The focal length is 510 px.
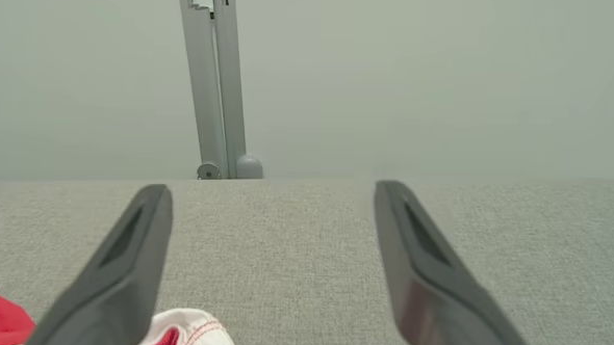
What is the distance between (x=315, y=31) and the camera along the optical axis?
681mm

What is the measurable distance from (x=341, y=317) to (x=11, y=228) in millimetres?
265

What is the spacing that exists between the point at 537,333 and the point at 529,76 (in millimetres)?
489

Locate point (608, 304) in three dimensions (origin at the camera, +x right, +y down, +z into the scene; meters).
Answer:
(0.174, 0.077, 0.316)

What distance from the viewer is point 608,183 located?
0.46 metres

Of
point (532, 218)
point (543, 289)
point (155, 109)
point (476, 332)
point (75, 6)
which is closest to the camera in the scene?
point (476, 332)

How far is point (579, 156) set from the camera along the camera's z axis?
2.466 ft

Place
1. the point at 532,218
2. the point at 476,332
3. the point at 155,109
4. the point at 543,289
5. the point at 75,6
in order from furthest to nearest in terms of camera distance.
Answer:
the point at 155,109
the point at 75,6
the point at 532,218
the point at 543,289
the point at 476,332

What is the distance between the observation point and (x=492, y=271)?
34.1 cm

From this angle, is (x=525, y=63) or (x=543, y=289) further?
(x=525, y=63)

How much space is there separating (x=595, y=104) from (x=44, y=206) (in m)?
0.68

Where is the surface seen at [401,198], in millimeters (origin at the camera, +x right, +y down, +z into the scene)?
(18, 5, 103)

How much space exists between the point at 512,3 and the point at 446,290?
0.66 metres

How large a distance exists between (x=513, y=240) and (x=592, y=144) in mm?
454

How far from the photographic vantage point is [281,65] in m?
0.70

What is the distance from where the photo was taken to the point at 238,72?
27.97 inches

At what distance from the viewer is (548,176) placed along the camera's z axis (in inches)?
30.06

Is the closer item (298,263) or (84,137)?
(298,263)

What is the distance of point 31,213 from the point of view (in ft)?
1.33

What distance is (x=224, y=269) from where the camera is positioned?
0.34 metres

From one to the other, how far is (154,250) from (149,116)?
2.221 feet

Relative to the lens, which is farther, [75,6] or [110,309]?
[75,6]

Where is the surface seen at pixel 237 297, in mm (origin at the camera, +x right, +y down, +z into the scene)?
(-42, 76, 311)
